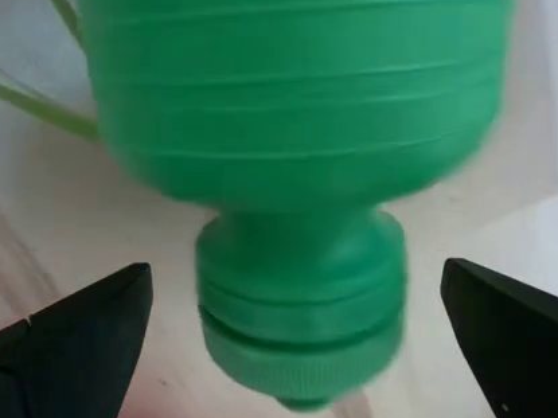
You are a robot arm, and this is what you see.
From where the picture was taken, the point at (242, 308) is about 8.5 centimetres away.
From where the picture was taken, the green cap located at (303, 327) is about 8.2 centimetres away.
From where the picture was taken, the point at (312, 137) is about 6.4 centimetres away.
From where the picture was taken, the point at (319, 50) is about 6.1 centimetres away.
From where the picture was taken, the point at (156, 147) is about 6.9 centimetres away.
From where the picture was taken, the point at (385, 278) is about 8.8 centimetres away.
